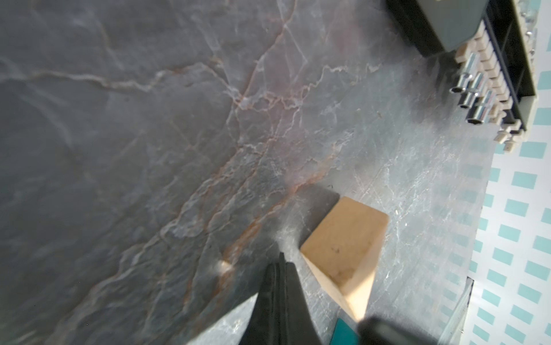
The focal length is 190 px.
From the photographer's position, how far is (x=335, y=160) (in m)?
0.11

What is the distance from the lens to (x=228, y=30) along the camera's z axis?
2.59 inches

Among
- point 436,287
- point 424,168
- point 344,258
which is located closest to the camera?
point 344,258

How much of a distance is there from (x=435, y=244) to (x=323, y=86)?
0.909ft

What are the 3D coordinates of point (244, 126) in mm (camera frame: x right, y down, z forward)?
(-13, -15, 75)

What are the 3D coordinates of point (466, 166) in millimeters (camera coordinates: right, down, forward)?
(263, -1, 268)

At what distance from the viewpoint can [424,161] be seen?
182 mm

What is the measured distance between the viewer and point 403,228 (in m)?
0.18

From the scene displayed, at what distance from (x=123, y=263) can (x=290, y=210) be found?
0.07 m

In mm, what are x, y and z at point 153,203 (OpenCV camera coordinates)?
(-41, 11, 63)

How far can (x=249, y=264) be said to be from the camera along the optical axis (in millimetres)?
89

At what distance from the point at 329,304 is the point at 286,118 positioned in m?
0.12

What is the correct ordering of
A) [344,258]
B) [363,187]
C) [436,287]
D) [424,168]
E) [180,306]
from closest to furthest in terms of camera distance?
[180,306], [344,258], [363,187], [424,168], [436,287]

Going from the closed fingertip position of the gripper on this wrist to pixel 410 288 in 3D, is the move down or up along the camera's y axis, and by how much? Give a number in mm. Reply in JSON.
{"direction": "down", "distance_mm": 83}

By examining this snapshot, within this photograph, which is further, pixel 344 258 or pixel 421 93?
pixel 421 93

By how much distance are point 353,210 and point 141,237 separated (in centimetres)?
9.8

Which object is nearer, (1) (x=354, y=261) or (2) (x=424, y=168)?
(1) (x=354, y=261)

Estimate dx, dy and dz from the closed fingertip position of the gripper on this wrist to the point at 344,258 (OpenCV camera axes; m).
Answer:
(0.033, -0.008, 0.000)

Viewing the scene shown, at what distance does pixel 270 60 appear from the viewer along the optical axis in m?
0.08

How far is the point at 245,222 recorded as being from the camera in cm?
8.4

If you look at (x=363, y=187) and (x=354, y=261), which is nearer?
(x=354, y=261)

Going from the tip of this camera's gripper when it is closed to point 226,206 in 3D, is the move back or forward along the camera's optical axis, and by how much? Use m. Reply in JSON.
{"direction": "back", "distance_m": 0.018}

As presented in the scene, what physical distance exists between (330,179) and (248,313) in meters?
0.08

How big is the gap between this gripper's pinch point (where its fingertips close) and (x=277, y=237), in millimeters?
18

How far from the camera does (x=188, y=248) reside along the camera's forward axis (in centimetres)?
7.2

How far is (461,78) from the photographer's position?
144mm

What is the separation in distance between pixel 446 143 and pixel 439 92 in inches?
2.44
